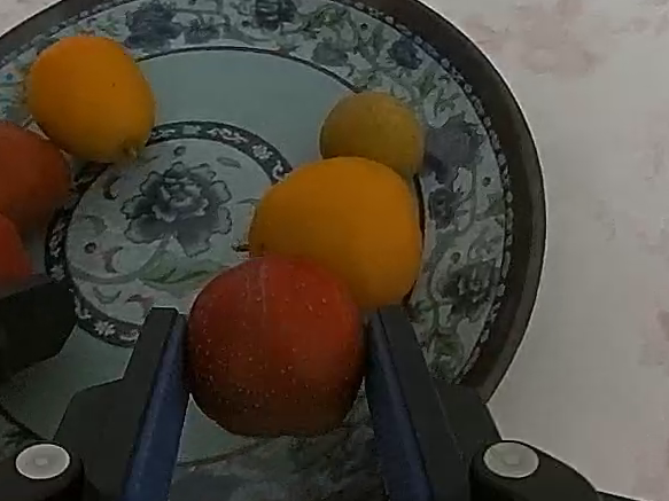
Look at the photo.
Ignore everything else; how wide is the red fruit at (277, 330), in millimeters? Maybe 29 mm.
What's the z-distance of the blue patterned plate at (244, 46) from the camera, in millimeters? Its depth is about 210 mm.
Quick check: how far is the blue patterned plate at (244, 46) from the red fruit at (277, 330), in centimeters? That's roughly 11.9 cm.
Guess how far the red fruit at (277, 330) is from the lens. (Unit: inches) Roughly 4.2 in.
